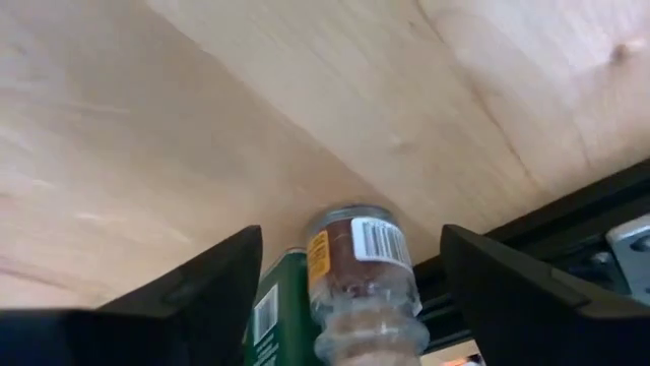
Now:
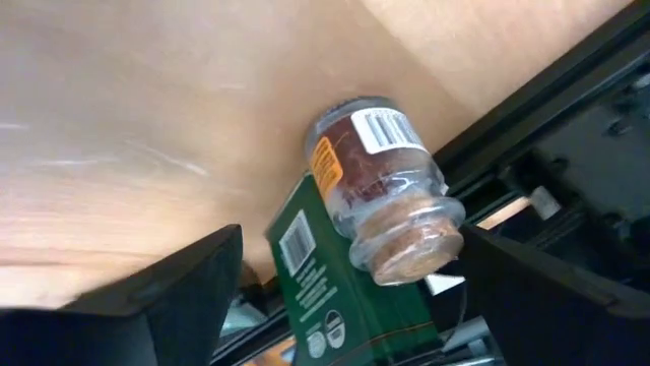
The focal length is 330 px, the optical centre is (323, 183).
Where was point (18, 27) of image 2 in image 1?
[78, 134]
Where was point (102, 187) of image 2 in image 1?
[111, 236]
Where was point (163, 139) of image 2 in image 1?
[163, 214]
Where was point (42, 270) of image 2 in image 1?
[51, 285]
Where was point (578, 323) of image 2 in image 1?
on the gripper
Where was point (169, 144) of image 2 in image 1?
[167, 218]
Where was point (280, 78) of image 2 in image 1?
[261, 190]
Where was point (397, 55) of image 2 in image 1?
[364, 189]
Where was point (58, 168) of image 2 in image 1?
[82, 217]
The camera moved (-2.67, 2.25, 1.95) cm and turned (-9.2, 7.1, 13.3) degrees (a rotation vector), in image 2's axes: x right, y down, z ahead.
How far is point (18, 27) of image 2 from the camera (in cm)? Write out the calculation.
In image 1: (78, 134)
Lens distortion: small
Without the rotation = (78, 134) rotated by (9.2, -7.1, -13.3) degrees = (-12, 142)
Parallax in y = 142 - 27 = 115 px
Pixels from centre = 142 - 183 = -41 px
Depth = (focal length * move down - pixels from centre * move ahead) / parallax = (330 * 2.25 - (-41) * 1.95) / 115 = (742.5 - (-79.95)) / 115 = 822.45 / 115 = 7.2 cm
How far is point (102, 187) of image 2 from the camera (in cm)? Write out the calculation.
In image 1: (111, 236)
Lens distortion: small
Without the rotation = (111, 236) rotated by (9.2, -7.1, -13.3) degrees = (68, 240)
Parallax in y = 240 - 187 = 53 px
Pixels from centre = 240 - 183 = 57 px
Depth = (focal length * move down - pixels from centre * move ahead) / parallax = (330 * 2.25 - 57 * 1.95) / 53 = (742.5 - 111.15) / 53 = 631.35 / 53 = 11.9 cm
